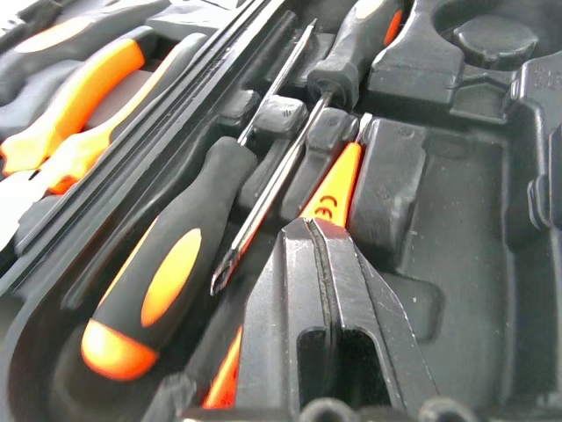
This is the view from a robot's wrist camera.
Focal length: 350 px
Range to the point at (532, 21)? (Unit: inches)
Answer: approx. 6.3 inches
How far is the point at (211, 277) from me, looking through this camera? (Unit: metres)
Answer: approx. 0.106 metres
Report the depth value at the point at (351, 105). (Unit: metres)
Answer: approx. 0.146 metres
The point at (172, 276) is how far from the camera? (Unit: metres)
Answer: approx. 0.096 metres
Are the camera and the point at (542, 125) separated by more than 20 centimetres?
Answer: no
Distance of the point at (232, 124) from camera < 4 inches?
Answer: no
